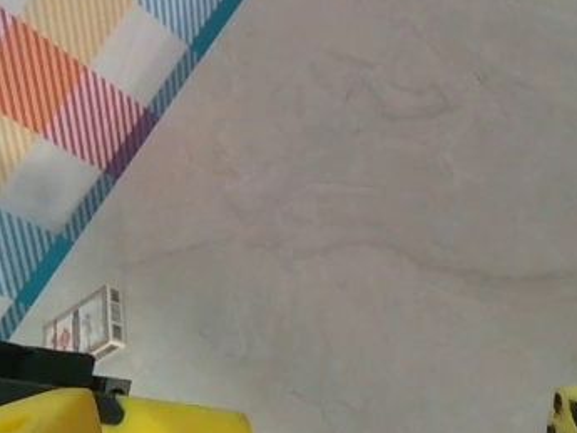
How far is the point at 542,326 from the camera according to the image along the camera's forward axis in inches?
15.00

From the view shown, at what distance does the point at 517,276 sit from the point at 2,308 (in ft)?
1.89

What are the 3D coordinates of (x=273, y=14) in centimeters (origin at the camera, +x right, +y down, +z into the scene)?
(-1.5, -20.7, 66.3)

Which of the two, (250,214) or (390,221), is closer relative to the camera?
(390,221)

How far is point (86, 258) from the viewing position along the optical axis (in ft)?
2.23

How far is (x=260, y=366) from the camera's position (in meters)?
0.49

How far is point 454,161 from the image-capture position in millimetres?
463

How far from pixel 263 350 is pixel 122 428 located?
369 millimetres

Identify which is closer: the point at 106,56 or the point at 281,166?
the point at 281,166

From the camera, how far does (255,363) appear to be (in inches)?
19.55

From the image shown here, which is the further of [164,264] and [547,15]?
[164,264]

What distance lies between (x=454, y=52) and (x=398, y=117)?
0.07 meters

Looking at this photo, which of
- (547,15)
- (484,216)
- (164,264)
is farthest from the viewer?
(164,264)

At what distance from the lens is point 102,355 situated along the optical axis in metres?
0.59

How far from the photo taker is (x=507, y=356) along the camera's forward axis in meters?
0.39

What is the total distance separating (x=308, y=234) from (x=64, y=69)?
1.118 feet

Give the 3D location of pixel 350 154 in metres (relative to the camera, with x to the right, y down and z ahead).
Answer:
(0.050, -0.050, 0.524)

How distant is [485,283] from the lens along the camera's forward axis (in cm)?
41.2

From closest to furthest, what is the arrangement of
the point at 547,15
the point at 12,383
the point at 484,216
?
the point at 12,383 → the point at 484,216 → the point at 547,15

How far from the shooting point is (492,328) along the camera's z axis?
39.9cm

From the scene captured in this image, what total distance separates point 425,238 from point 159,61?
0.42 m

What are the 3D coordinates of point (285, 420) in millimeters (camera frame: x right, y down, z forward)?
(-2, 140, 461)

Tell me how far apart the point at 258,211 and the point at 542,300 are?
253 millimetres
